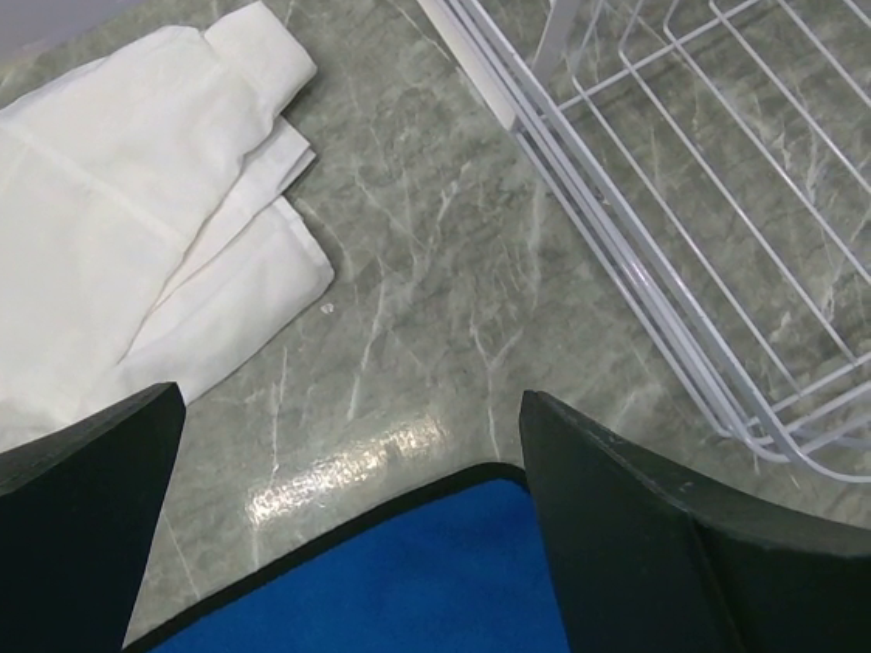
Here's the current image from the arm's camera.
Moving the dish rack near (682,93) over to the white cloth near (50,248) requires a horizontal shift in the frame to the left.
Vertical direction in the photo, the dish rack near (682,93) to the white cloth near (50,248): down.
